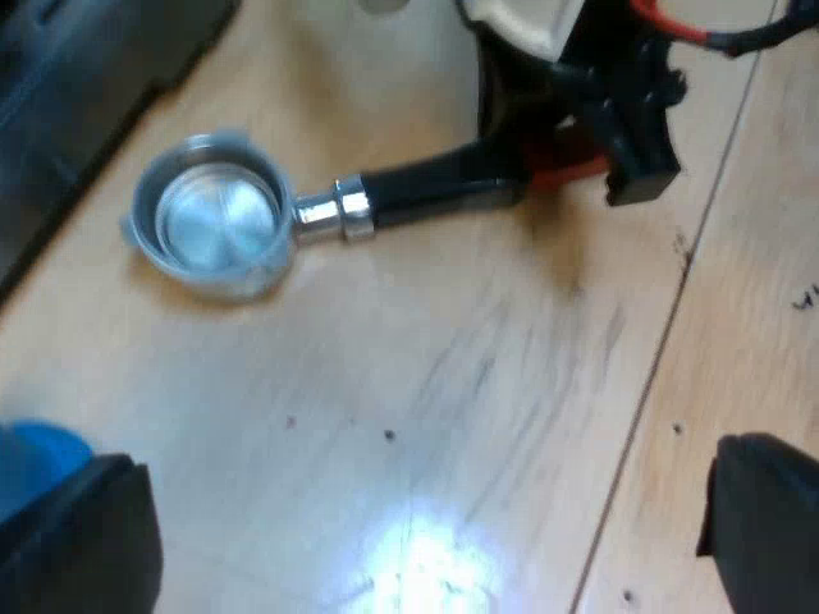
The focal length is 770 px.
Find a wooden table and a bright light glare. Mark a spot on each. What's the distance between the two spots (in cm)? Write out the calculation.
Wooden table: at (512, 384), depth ~ 31.5 cm
Bright light glare: at (422, 563), depth ~ 28.3 cm
Difference across the image ~ 7.3 cm
Depth difference = 31.5 - 28.3 = 3.2 cm
Total distance = sqrt(difference across the image**2 + depth difference**2) = sqrt(7.3**2 + 3.2**2) = 8.0 cm
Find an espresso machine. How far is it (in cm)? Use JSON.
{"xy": [77, 77], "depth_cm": 30.0}
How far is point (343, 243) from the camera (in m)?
0.34
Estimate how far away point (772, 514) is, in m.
0.09
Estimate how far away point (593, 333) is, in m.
0.33
